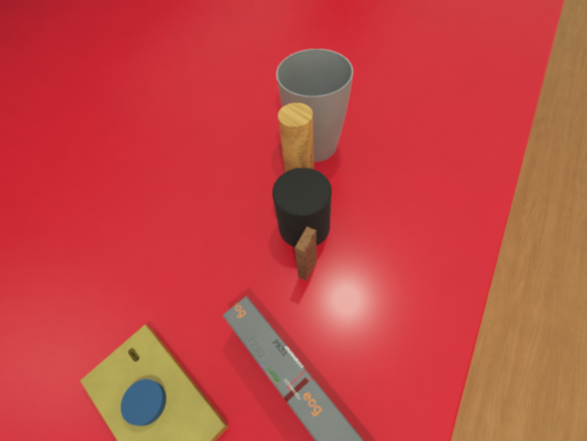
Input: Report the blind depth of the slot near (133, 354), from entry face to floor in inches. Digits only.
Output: 0.3
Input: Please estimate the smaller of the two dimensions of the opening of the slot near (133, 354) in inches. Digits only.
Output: 0.2
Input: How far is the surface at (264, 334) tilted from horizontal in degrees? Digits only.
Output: 0
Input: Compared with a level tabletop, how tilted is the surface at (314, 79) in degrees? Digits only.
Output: 84
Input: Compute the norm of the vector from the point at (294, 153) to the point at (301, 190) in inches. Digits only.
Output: 1.2
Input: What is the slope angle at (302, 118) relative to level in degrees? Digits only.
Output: 1
